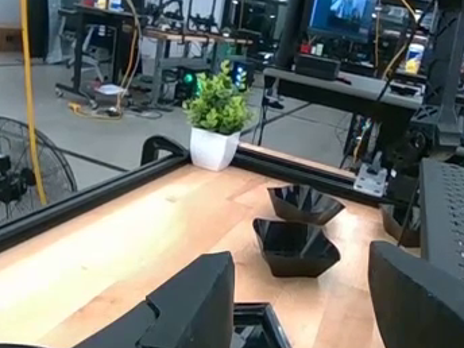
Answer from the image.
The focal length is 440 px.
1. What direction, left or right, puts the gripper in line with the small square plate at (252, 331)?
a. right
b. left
b. left
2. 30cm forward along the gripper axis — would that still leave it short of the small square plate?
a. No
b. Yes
a. No
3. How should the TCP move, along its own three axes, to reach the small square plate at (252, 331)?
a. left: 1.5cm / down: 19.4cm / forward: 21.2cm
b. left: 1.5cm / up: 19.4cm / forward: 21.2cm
a. left: 1.5cm / down: 19.4cm / forward: 21.2cm
